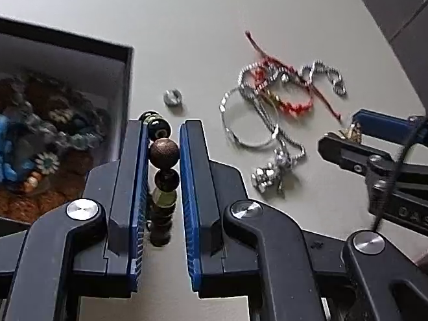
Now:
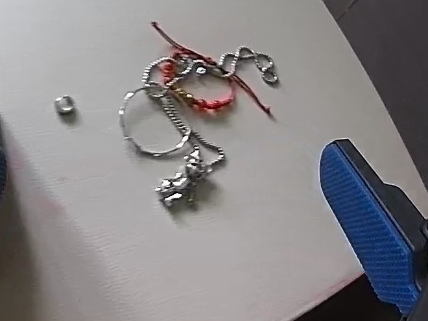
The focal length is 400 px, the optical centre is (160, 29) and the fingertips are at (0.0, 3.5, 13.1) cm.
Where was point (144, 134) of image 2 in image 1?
[241, 129]
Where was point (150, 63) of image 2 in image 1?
[244, 67]
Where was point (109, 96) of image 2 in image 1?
[202, 95]
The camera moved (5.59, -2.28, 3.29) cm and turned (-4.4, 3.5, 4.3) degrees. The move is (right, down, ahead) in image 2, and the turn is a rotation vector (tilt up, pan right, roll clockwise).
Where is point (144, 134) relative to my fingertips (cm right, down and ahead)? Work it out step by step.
Same point in image 1: (241, 129)
Lens distortion: small
With the camera's turn undone = (241, 129) rotated by (4.4, -3.5, -4.3) degrees = (221, 91)
Parallax in x = 221 − 144 = 77 px
Pixels from centre = 221 − 160 = 61 px
Depth = (focal length × move right − pixels from centre × move ahead) ÷ parallax = (400 × 5.59 − 61 × 3.29) ÷ 77 = (2236 − 200.69) ÷ 77 = 2035.31 ÷ 77 = 26.4 cm
Right of the camera ≈ -1.1 cm
Down from the camera ≈ 7.2 cm
Offset = (right, down, depth) − fingertips = (-1.1, 7.2, 26.4) − (0.0, 3.5, 13.1) = (-1.1, 3.7, 13.3) cm
Is that point where the fingertips would close? no
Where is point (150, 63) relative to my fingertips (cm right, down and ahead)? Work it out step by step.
Same point in image 1: (244, 67)
Lens distortion: small
With the camera's turn undone = (244, 67) rotated by (4.4, -3.5, -4.3) degrees = (220, 31)
Parallax in x = 220 − 150 = 70 px
Pixels from centre = 220 − 160 = 60 px
Depth = (focal length × move right − pixels from centre × move ahead) ÷ parallax = (400 × 5.59 − 60 × 3.29) ÷ 70 = (2236 − 197.4) ÷ 70 = 2038.6 ÷ 70 = 29.1 cm
Right of the camera = (x − centre x) × depth ÷ focal length = (150 − 160) × 29.1 ÷ 400 = -0.7 cm
Down from the camera = (y − centre y) × depth ÷ focal length = (63 − 29) × 29.1 ÷ 400 = 2.5 cm
Offset = (right, down, depth) − fingertips = (-0.7, 2.5, 29.1) − (0.0, 3.5, 13.1) = (-0.7, -1.0, 16.0) cm
Is that point where the fingertips would close? no
